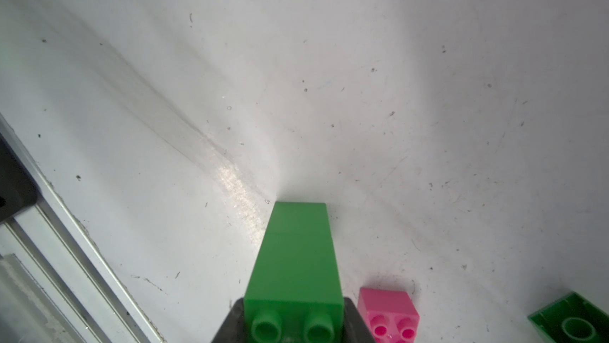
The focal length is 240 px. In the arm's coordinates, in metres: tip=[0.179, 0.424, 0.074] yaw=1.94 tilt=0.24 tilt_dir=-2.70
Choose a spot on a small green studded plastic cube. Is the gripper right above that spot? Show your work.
Small green studded plastic cube: pixel (292, 298)
Going straight down, the gripper lands at: (296, 312)
Gap right in the image: about -0.001 m
Gap up in the image: about 0.020 m
Image right, in the arm's axes = (cos(yaw), sin(yaw)) = (cos(1.94), sin(1.94)) = (-0.361, 0.933)
Image up, in the arm's axes = (-sin(yaw), cos(yaw)) = (-0.933, -0.361)
Move = gap right * image right + gap up * image up = -0.001 * (-0.361, 0.933) + 0.020 * (-0.933, -0.361) = (-0.018, -0.008) m
New position = tip + move = (0.179, 0.424) + (-0.018, -0.008) = (0.161, 0.416) m
Length of the move = sqrt((-0.018)^2 + (-0.008)^2) = 0.01970 m
Lined up (within 0.02 m)? 0.01970 < 0.02, so yes
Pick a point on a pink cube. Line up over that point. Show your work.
Pink cube: pixel (386, 310)
Going straight down, the gripper lands at: (296, 312)
Gap right in the image: about 0.054 m
Gap up in the image: about -0.034 m
Image right, in the arm's axes = (cos(yaw), sin(yaw)) = (cos(1.94), sin(1.94)) = (-0.361, 0.933)
Image up, in the arm's axes = (-sin(yaw), cos(yaw)) = (-0.933, -0.361)
Move = gap right * image right + gap up * image up = 0.054 * (-0.361, 0.933) + (-0.034) * (-0.933, -0.361) = (0.012, 0.063) m
New position = tip + move = (0.179, 0.424) + (0.012, 0.063) = (0.191, 0.487) m
Length of the move = sqrt(0.012^2 + 0.063^2) = 0.064 m
Lined up before the move (within 0.02 m)? 0.064 >= 0.02, so no
